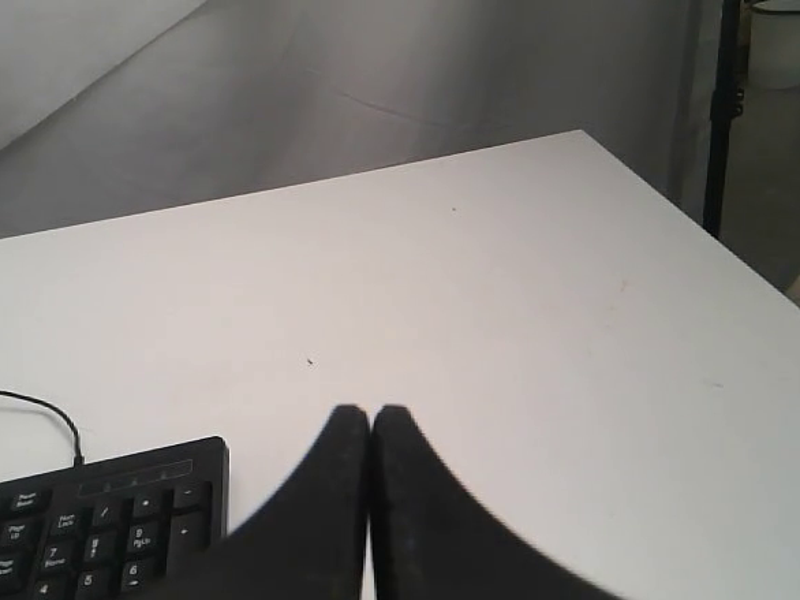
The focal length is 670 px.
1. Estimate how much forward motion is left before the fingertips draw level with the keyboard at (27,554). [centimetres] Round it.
16 cm.
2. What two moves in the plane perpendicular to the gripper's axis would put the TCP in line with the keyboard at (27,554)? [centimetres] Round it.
Left 16 cm and down 15 cm.
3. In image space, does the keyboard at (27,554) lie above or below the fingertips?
Below.
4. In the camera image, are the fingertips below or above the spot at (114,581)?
Above.
